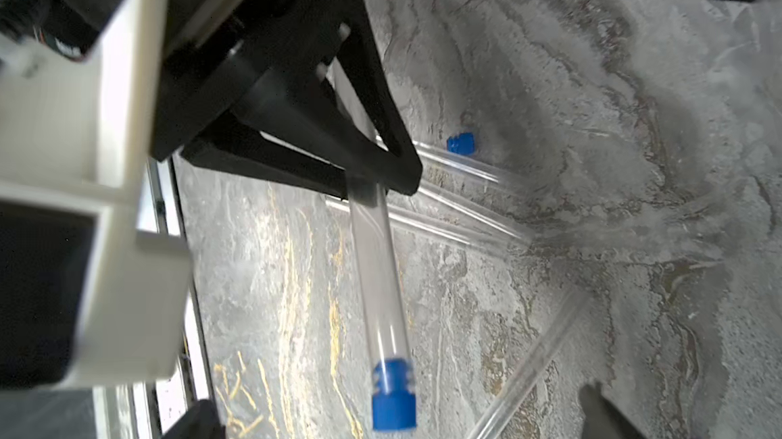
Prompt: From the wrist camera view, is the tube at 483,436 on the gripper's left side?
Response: No

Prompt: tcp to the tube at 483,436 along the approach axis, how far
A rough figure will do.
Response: 130 mm

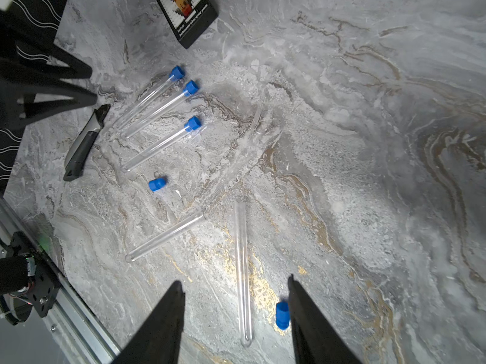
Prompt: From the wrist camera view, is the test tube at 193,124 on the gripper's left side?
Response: Yes

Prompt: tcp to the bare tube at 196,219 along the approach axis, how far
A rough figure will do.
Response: 163 mm

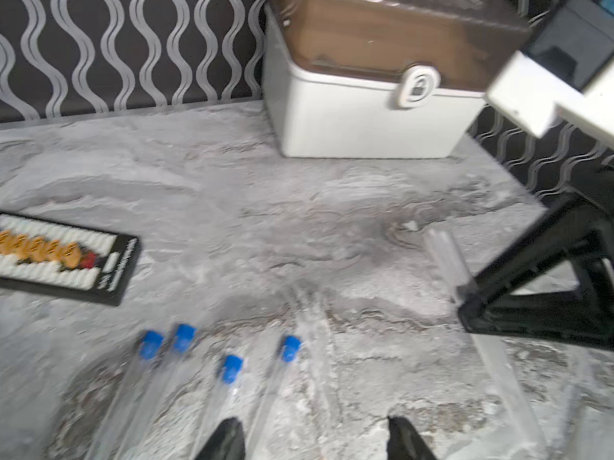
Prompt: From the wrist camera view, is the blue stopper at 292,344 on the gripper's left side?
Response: Yes

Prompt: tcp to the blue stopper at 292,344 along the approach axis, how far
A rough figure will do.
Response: 191 mm

